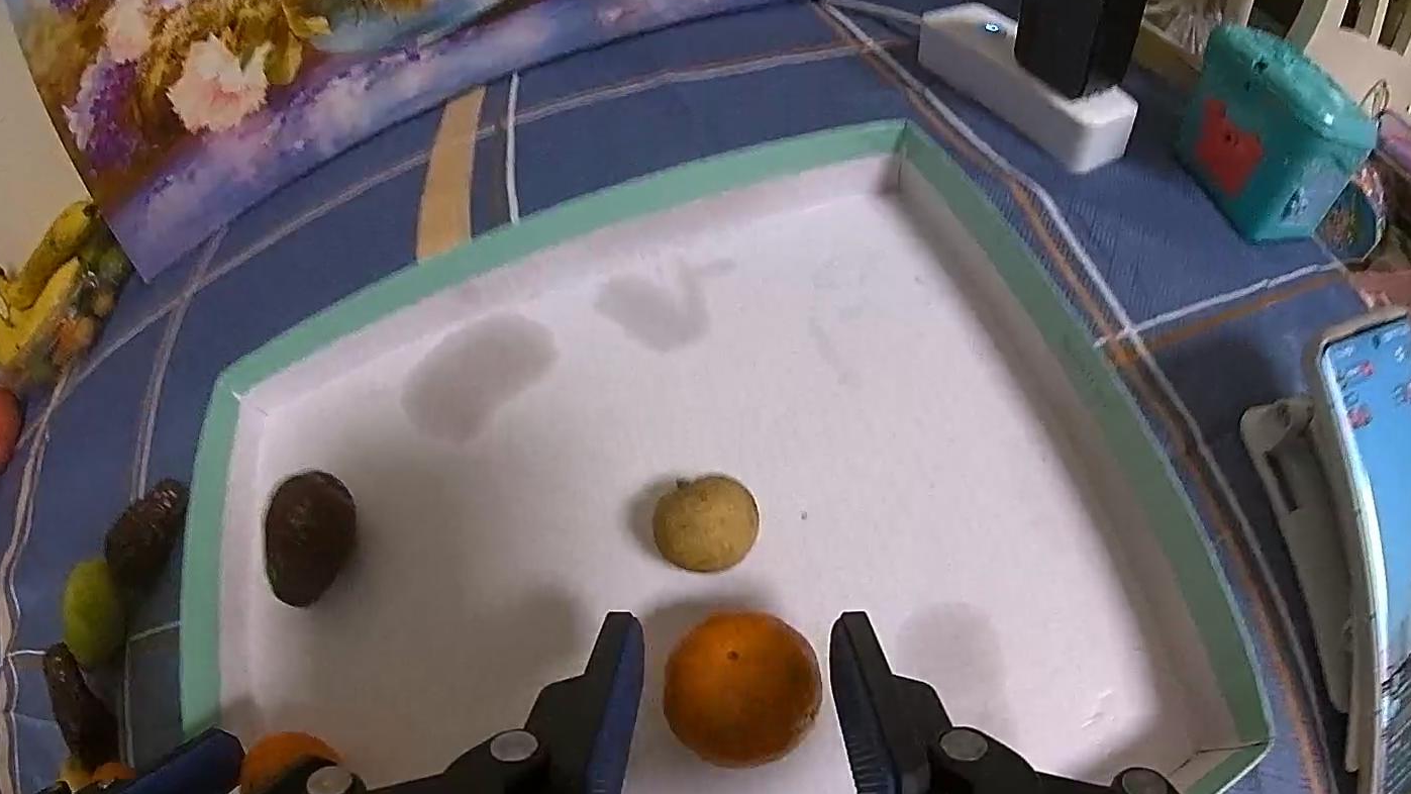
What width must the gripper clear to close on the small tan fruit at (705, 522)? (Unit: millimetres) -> about 27 mm
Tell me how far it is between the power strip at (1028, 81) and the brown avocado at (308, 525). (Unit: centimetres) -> about 33.0 cm
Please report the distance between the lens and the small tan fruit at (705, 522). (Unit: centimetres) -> about 14.5 cm
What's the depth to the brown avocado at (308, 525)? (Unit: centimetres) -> about 15.4 cm
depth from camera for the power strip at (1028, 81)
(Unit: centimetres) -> about 21.6 cm
